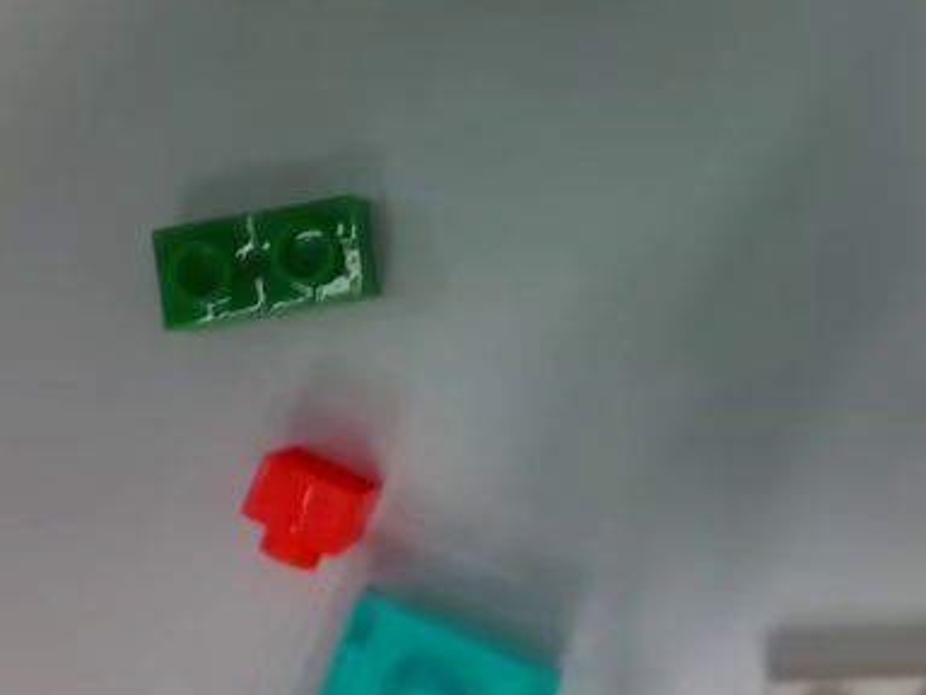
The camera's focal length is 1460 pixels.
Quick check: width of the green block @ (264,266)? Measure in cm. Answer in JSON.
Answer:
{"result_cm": 1.5}
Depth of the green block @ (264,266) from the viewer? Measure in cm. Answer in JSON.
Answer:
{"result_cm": 21.7}
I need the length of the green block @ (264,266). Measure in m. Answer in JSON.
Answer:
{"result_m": 0.033}
